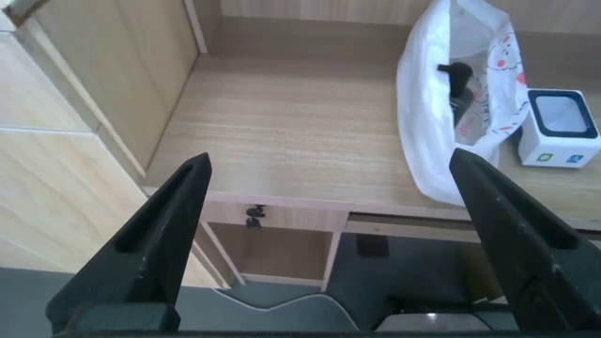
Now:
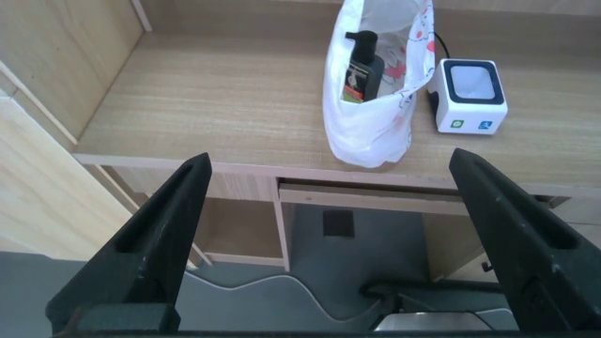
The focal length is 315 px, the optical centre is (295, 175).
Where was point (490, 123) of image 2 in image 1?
[581, 157]
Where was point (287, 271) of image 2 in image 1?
[323, 291]
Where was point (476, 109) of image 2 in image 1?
[568, 143]
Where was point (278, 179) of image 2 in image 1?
[350, 213]
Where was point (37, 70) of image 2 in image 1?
[117, 104]
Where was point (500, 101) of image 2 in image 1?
[594, 135]
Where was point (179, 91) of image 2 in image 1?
[245, 118]
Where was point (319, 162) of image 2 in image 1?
[401, 198]
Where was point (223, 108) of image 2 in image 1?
[293, 137]
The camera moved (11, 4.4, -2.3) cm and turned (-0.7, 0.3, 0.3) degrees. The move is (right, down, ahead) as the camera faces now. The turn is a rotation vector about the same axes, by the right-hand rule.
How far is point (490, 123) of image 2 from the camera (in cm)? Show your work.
Match in image 1: (581, 157)
Lens distortion: too large to triangulate
Depth ≈ 46.1 cm
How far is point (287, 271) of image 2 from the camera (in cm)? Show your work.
Match in image 1: (323, 291)
Lens distortion: small
Corrected for the turn = (323, 291) rotated by (0.7, -0.3, -0.3) degrees = (322, 286)
Parallax in x = 322 − 287 = 35 px
Pixels from centre = 322 − 295 = 27 px
Depth = (focal length × move right − pixels from centre × move ahead) ÷ parallax = (315 × 11 − 27 × (-2.3)) ÷ 35 = (3465 − (-62.1)) ÷ 35 = 3527.1 ÷ 35 = 100.8 cm
